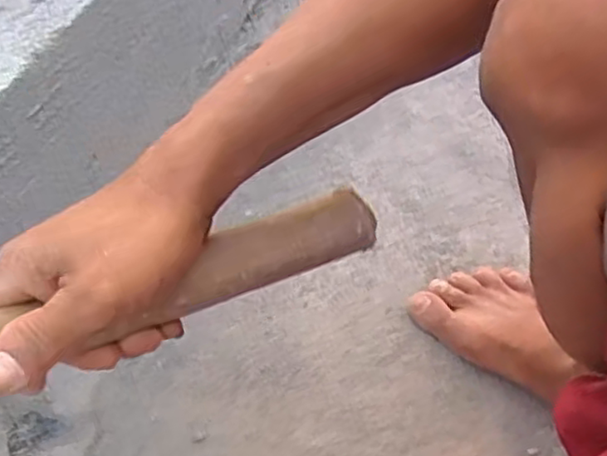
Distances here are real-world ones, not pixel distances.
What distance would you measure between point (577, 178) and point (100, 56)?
385mm

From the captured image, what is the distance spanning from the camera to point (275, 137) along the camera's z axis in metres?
0.307

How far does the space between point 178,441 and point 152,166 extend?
296 mm

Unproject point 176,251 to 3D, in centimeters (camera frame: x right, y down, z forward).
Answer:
(-5.2, 1.0, 26.5)

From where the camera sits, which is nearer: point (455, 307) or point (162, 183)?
point (162, 183)

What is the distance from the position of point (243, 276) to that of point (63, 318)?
0.099 meters

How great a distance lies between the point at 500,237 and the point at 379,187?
0.121 m

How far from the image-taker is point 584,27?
22.2 centimetres

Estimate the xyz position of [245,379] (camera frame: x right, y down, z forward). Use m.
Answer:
(-0.048, 0.124, 0.534)

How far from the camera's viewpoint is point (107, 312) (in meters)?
0.248

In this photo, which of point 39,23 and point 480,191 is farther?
point 480,191

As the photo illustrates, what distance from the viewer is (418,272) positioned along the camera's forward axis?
628 mm

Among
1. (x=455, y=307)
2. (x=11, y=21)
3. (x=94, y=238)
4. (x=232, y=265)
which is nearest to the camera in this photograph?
(x=94, y=238)

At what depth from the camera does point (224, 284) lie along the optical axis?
1.022ft

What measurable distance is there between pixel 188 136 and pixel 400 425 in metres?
0.345

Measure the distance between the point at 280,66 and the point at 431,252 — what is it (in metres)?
0.385

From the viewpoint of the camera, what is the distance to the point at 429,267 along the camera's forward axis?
2.073 feet

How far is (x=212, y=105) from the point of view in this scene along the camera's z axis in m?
0.281

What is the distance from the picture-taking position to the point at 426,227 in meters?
0.661

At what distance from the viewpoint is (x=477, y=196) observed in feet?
2.249

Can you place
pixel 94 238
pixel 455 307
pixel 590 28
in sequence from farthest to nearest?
pixel 455 307
pixel 94 238
pixel 590 28

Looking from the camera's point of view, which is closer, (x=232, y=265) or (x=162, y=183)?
(x=162, y=183)

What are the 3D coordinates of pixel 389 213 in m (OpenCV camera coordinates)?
(0.079, -0.012, 0.668)
